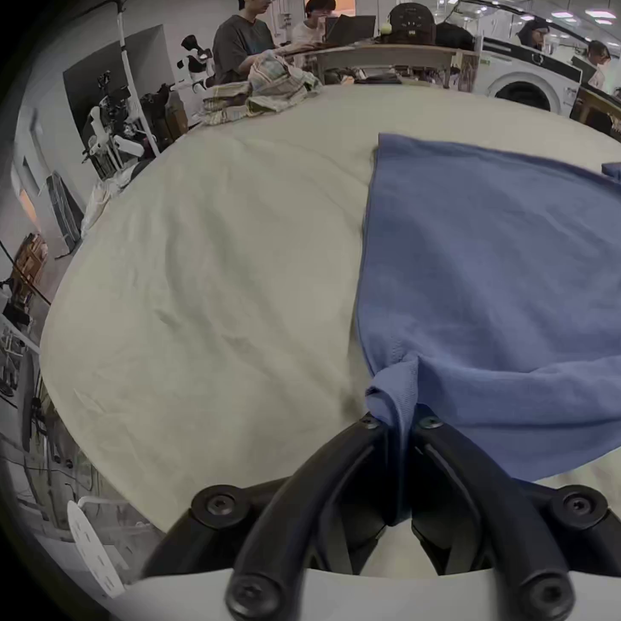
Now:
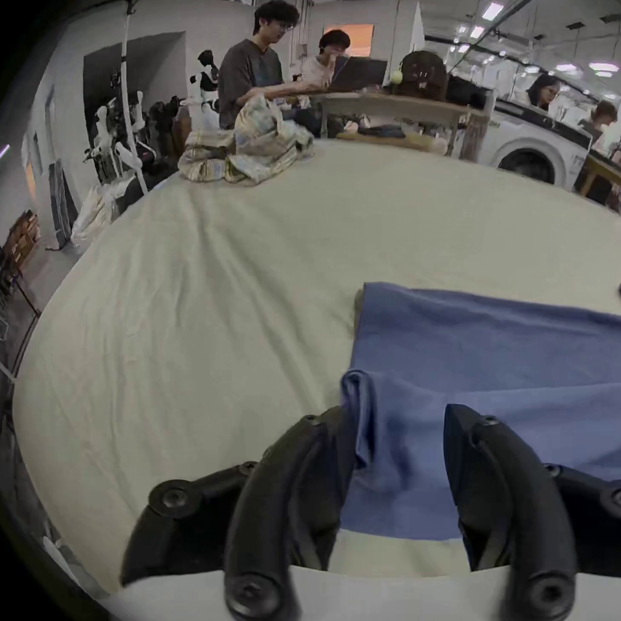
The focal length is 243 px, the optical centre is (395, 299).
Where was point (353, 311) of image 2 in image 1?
[374, 155]
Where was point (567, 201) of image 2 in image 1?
[557, 120]
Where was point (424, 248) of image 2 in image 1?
[424, 129]
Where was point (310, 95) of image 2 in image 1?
[305, 53]
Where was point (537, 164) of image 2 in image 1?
[531, 97]
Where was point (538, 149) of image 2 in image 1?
[530, 82]
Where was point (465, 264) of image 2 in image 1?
[458, 137]
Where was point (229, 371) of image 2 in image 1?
[279, 192]
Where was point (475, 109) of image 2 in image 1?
[465, 50]
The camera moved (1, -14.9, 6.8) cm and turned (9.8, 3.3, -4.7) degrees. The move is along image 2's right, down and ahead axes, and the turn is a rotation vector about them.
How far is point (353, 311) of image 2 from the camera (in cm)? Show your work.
Same point in image 1: (374, 155)
Lens distortion: too large to triangulate
Depth: about 23.4 cm
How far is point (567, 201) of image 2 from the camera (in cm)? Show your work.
Same point in image 1: (557, 120)
Lens distortion: too large to triangulate
Depth: about 63.8 cm
